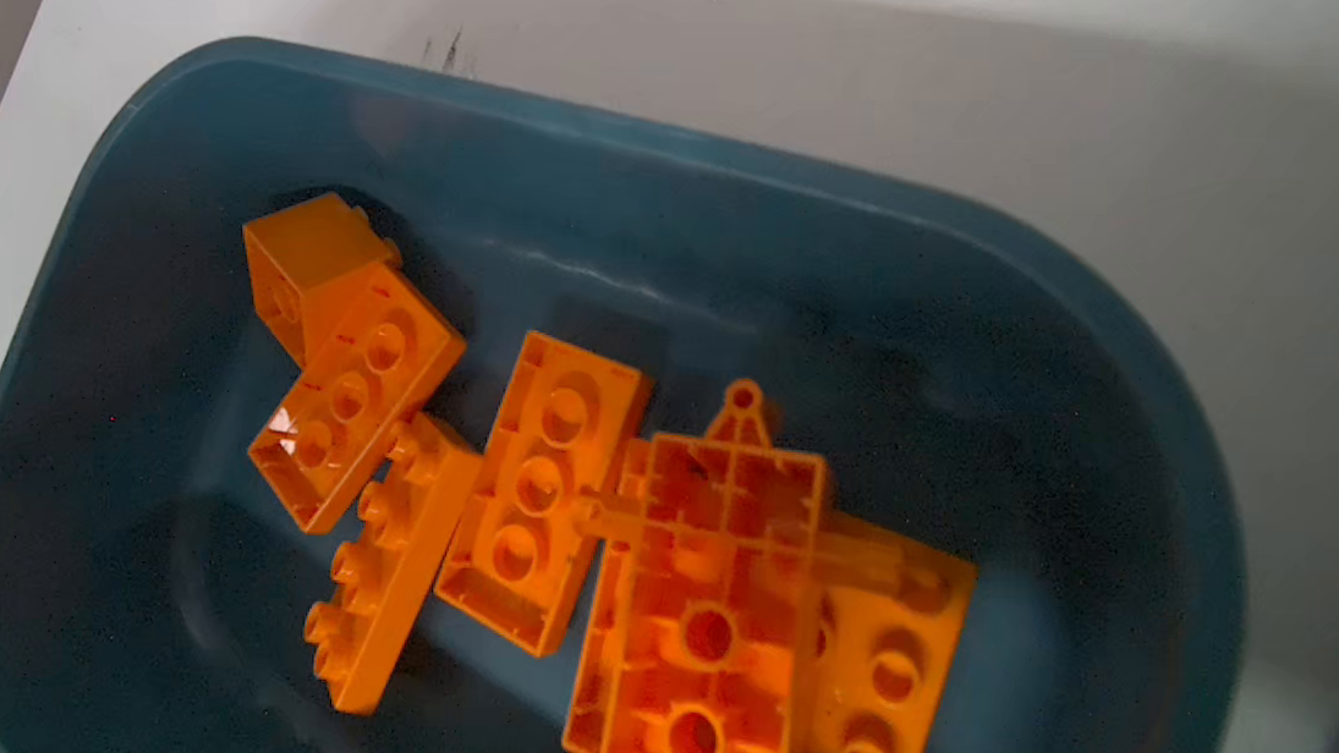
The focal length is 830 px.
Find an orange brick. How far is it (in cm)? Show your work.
Position in the image: (394, 346)
Edge pixels: (277, 497), (423, 301)
Size in the image = √((423 - 277)² + (497 - 301)²) = 244 px
True size ≈ 6.5 cm
Depth = focal length · true size / size in the image = 830 · 6.5 / 244 = 22.1 cm
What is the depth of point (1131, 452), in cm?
10.6
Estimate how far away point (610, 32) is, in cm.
22.6
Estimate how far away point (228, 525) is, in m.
0.25
